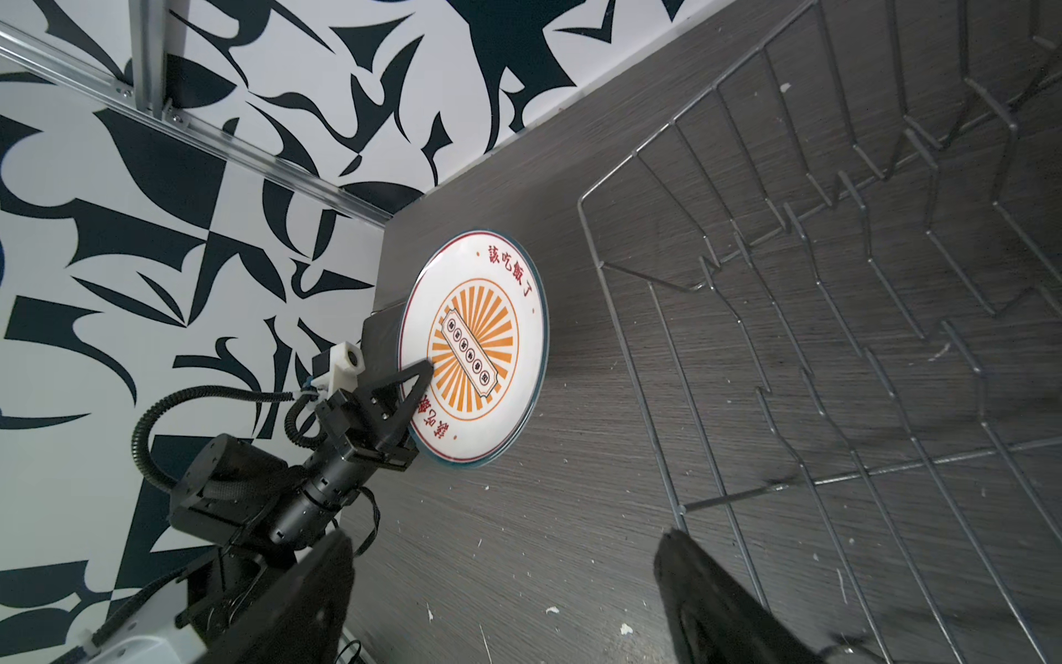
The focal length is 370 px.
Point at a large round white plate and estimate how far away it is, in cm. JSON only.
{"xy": [477, 319], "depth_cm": 34.8}
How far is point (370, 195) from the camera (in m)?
0.799
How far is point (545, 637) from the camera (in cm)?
34.9
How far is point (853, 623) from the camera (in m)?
0.211
